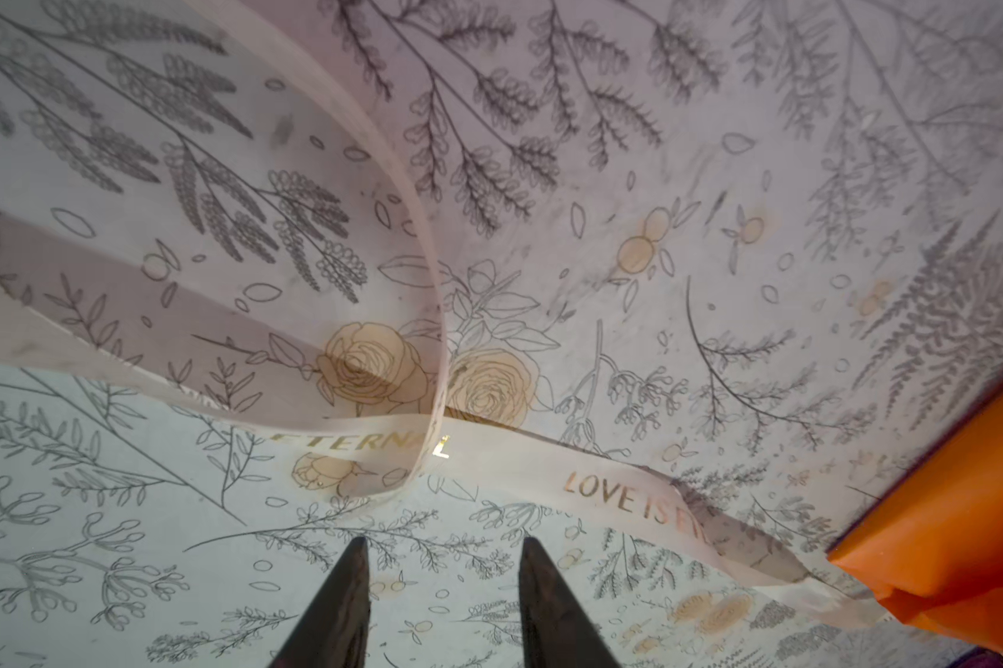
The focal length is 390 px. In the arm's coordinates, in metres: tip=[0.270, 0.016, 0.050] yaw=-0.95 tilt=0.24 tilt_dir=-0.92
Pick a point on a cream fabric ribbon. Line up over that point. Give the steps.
Cream fabric ribbon: at (625, 497)
Where the gripper would land: (411, 434)
Gap right in the image ≈ 0.088 m
Gap up in the image ≈ -0.044 m
Image right, in the arm's axes = (cos(yaw), sin(yaw)) = (cos(-0.95), sin(-0.95)) = (0.582, -0.813)
Image up, in the arm's axes = (-sin(yaw), cos(yaw)) = (0.813, 0.582)
Move = gap right × image right + gap up × image up = 0.088 × (0.582, -0.813) + (-0.044) × (0.813, 0.582) = (0.015, -0.097) m
Target = tip + move = (0.270, 0.016) + (0.015, -0.097) = (0.285, -0.081) m
Distance to move = √(0.015² + (-0.097)²) = 0.098 m
Lined up before the move (within 0.02 m)? 0.098 ≥ 0.02, so no
